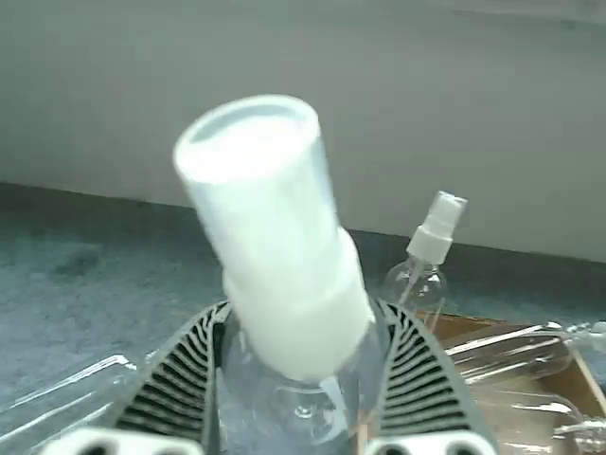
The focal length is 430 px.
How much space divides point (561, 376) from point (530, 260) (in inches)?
7.86

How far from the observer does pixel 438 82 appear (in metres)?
0.419

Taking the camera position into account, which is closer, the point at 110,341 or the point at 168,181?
the point at 110,341

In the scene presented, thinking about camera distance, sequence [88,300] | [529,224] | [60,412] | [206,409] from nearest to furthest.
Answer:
[206,409] → [60,412] → [88,300] → [529,224]

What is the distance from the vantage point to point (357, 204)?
0.489 metres

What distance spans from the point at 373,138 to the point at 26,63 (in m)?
0.389

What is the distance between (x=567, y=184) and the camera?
44.8 centimetres

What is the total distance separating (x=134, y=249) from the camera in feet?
1.423

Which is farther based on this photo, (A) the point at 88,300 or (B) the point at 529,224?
(B) the point at 529,224

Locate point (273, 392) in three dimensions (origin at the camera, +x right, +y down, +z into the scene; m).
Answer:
(-0.010, 0.040, 0.104)

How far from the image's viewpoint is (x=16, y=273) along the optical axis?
38.6 centimetres

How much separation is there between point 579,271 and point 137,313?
0.452m

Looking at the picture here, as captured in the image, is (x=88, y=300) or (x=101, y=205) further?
(x=101, y=205)

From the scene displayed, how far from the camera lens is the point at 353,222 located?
500mm

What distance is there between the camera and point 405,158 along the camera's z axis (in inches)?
18.03

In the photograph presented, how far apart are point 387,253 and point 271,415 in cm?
37.2

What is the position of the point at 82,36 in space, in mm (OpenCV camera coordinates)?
(-242, -200, 448)

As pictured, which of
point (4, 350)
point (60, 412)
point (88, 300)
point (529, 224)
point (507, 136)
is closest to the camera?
point (60, 412)

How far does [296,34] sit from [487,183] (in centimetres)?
25.0

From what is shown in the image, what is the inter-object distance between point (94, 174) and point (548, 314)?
1.707 feet

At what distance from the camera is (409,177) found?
0.467m

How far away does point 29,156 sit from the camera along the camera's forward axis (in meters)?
0.520

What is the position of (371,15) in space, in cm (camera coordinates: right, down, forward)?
(5.4, -19.8, 40.1)
